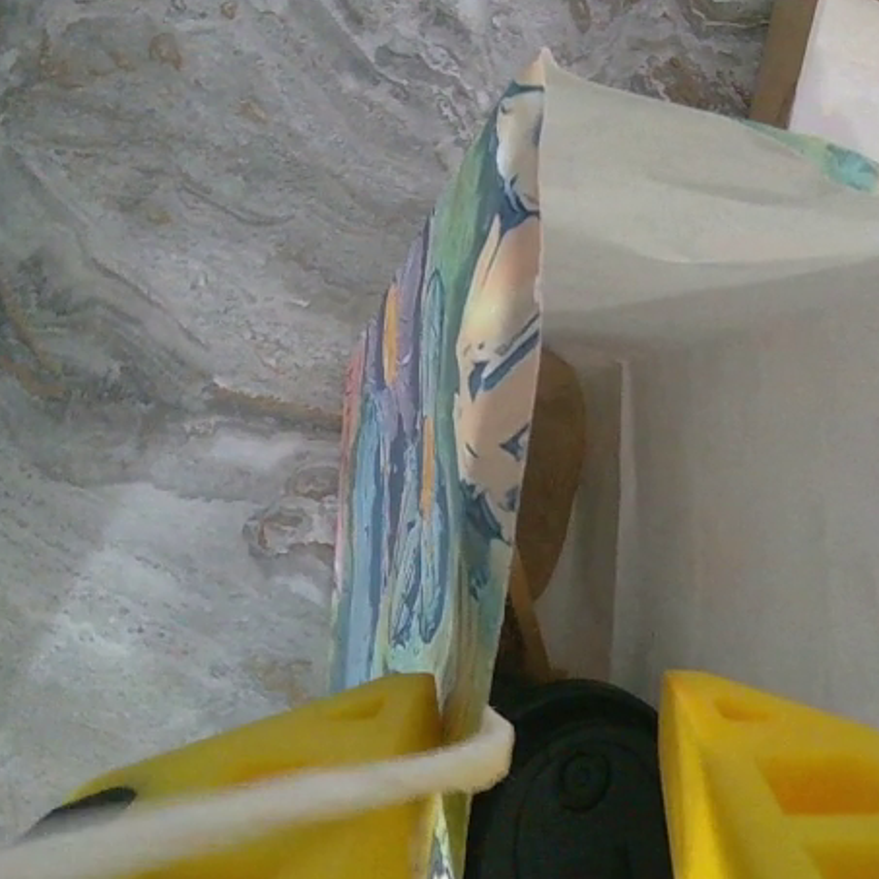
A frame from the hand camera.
**What is the distance between the camera and the white handle at [150, 837]?**
2.3 in.

**How far is the white handle at [150, 837] laterally from where the fingertips are?**
Left 1.2 in.

